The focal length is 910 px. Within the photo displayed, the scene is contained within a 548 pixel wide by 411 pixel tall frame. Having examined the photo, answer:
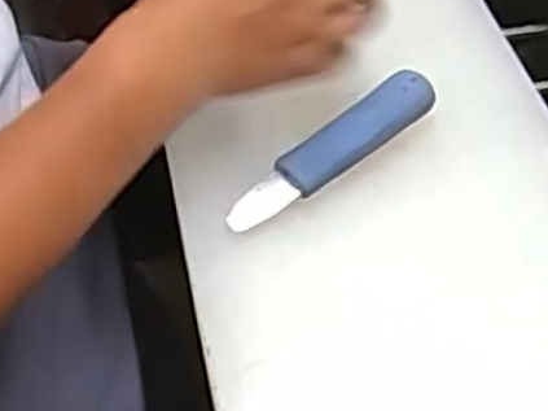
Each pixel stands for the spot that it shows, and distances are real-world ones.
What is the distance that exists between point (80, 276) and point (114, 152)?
0.28 metres

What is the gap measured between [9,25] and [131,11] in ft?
0.70

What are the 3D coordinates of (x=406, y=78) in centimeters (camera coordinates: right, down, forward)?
(8.2, -7.9, 55.9)

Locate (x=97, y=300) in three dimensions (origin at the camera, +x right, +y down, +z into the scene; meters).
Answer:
(-0.140, 0.075, 0.744)

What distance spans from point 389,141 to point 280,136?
7.2 cm

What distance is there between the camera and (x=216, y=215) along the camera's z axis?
511 millimetres

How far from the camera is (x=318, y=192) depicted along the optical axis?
1.721ft

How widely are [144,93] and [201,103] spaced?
3.5 centimetres

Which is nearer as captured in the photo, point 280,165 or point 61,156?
point 61,156

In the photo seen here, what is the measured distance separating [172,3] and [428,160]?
18.7 centimetres

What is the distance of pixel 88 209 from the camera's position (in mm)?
460

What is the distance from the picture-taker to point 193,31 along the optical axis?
469mm

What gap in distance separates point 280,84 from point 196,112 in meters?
0.05

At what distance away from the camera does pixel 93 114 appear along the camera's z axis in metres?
0.45

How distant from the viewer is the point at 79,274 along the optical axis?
2.359 ft

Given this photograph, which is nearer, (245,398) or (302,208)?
(245,398)

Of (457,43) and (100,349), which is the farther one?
(100,349)

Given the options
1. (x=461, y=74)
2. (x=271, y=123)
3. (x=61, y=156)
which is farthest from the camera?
(x=461, y=74)

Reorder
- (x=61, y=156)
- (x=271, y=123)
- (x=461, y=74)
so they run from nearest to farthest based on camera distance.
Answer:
1. (x=61, y=156)
2. (x=271, y=123)
3. (x=461, y=74)

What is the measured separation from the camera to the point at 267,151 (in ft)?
1.69

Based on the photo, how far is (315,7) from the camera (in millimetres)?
499

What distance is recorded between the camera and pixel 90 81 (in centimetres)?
44.6

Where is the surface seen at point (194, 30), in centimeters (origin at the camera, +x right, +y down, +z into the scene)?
(-4.1, -9.0, 46.9)
